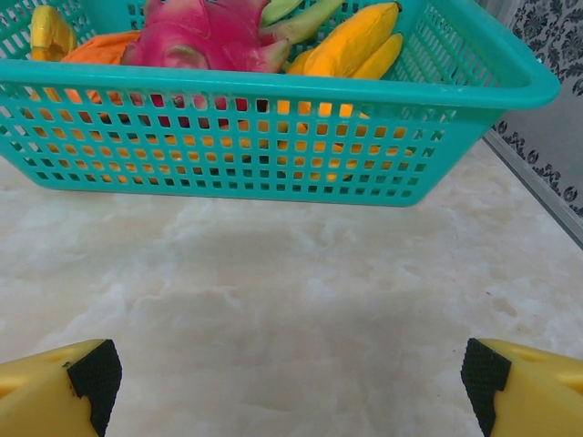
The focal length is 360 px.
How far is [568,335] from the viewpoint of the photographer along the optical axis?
19.6 centimetres

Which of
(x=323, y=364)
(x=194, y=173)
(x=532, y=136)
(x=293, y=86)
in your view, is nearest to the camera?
(x=293, y=86)

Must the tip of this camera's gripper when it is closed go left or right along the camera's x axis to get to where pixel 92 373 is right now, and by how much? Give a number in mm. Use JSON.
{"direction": "left", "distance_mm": 46}

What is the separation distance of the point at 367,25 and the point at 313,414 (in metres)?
0.294

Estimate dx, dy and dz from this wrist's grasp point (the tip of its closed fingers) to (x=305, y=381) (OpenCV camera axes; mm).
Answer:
(6, 41, 79)

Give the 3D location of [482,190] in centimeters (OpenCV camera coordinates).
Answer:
(15.0, -2.5, 28.0)

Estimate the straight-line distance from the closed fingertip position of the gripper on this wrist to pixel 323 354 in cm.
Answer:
9.5

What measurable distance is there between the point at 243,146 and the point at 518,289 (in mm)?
187

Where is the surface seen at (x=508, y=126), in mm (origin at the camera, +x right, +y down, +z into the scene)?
(247, -110, 404)

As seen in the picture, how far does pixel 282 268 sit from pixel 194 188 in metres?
0.085

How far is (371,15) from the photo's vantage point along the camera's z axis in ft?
1.002

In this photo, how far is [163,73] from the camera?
0.526 feet

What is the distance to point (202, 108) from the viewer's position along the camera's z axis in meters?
0.185

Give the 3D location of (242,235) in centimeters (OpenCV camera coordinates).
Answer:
(-3.2, 0.8, 23.5)

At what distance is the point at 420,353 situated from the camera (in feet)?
0.605

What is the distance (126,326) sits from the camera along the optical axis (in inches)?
7.35

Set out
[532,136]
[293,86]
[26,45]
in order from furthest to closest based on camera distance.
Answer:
1. [532,136]
2. [26,45]
3. [293,86]

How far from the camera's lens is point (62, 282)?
0.666ft

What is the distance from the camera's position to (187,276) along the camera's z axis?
0.690 ft

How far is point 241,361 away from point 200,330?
28 mm

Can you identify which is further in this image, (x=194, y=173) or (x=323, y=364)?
(x=194, y=173)

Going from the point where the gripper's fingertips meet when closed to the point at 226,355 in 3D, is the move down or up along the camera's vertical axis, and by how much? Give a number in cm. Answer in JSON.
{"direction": "down", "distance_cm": 3.1}

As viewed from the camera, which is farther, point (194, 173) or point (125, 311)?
point (194, 173)

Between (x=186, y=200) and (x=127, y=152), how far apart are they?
5.1 cm

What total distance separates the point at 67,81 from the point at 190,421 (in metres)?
0.162

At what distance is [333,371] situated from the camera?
17.6 cm

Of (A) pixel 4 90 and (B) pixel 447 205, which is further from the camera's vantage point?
(B) pixel 447 205
